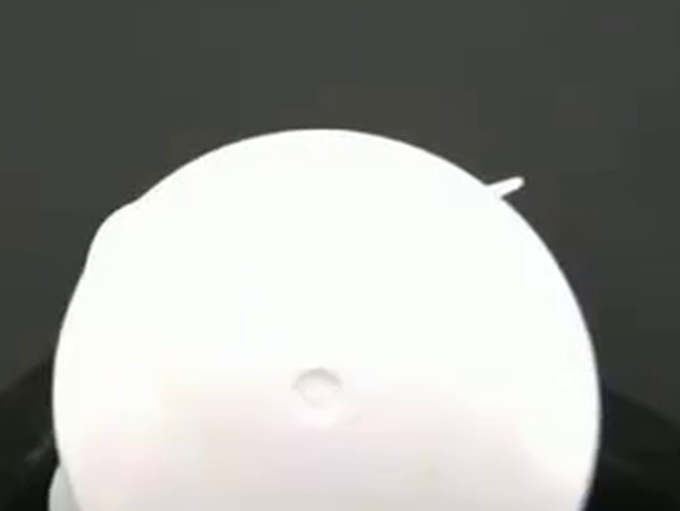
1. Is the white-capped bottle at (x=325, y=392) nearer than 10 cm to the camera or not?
Yes.
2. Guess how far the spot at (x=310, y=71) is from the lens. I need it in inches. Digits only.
6.0
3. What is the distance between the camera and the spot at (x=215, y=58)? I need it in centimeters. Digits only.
15.3
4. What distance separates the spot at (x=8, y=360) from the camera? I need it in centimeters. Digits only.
14.7
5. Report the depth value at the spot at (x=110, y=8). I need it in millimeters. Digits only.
154
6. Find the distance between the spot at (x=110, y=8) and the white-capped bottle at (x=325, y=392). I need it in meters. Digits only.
0.120
